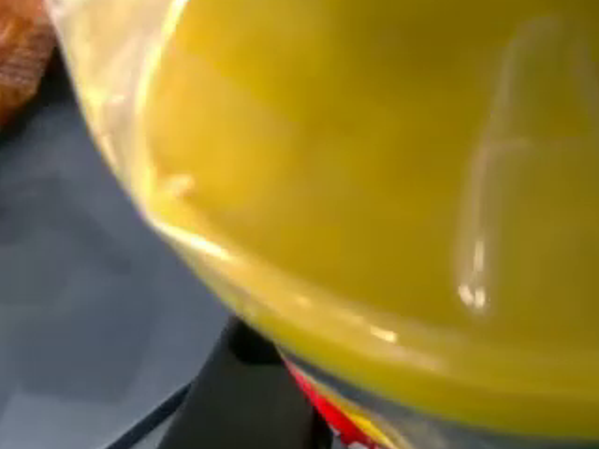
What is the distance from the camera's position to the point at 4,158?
0.346 metres

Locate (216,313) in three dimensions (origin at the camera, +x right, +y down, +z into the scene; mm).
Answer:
(-34, 39, 280)

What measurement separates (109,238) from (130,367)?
0.217 feet

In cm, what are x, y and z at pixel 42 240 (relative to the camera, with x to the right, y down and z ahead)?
(-11.8, 0.7, 31.5)

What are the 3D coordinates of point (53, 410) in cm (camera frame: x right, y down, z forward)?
(-9.6, 7.5, 27.0)

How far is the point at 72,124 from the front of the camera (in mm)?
350

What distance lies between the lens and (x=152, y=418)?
262mm

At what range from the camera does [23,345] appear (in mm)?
288

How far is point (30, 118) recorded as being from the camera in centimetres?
35.6

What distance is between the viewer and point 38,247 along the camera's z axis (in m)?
0.314

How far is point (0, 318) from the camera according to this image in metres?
0.297

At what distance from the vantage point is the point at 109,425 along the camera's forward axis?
263 mm

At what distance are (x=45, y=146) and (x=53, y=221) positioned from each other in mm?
48

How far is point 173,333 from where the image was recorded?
0.279 m
